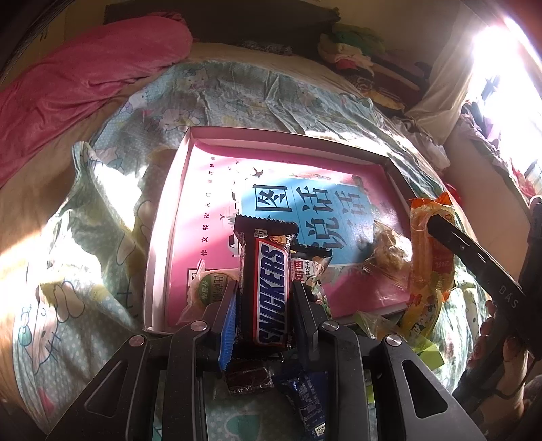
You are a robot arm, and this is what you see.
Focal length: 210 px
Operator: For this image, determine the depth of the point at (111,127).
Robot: Around 24.0 centimeters.
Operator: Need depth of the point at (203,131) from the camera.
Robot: Depth: 22.4 centimeters.
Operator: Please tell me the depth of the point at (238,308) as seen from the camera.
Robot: 10.3 centimeters or so.
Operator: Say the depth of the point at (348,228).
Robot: Close to 21.2 centimeters.
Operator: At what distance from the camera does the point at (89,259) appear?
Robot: 13.5 centimeters or so.
